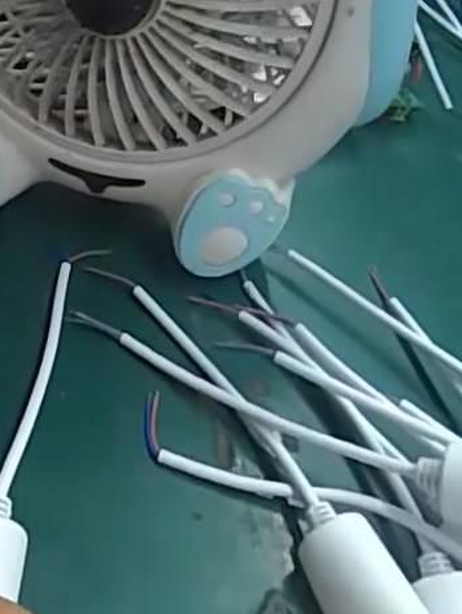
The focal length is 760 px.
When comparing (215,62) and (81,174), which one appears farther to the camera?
(81,174)

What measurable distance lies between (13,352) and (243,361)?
10.6cm

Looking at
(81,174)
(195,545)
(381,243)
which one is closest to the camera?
(195,545)

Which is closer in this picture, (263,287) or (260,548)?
(260,548)

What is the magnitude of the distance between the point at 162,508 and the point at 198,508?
1.4 centimetres

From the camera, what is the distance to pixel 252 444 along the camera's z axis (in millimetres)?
332

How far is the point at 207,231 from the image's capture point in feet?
1.217

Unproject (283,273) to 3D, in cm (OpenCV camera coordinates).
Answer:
(2.7, -1.8, 41.0)

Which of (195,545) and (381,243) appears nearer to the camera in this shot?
(195,545)

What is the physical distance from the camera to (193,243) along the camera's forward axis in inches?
14.76

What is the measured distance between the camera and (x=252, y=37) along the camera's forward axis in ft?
1.035

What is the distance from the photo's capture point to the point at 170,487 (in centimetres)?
31.5

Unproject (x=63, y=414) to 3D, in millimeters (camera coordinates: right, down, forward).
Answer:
(-72, 45, 328)

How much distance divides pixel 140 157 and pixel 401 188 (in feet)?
0.608

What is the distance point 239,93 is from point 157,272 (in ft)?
0.331

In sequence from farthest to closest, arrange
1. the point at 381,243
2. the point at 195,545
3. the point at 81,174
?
the point at 381,243
the point at 81,174
the point at 195,545

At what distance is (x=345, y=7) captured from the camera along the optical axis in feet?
0.971

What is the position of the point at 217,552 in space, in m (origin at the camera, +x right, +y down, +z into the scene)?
(-0.007, 0.090, 0.303)

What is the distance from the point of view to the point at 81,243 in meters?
0.395

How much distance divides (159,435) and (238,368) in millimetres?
53

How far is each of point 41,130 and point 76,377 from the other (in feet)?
0.406

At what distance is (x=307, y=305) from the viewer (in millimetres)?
410

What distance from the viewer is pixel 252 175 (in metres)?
0.367
